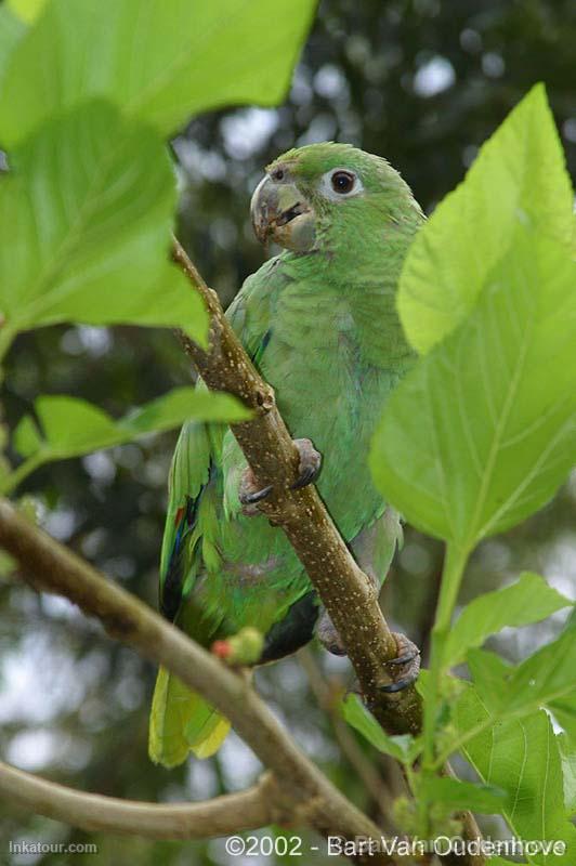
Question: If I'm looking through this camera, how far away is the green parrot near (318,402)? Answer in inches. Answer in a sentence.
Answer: The distance between the lens and the green parrot near (318,402) is 31.2 in.

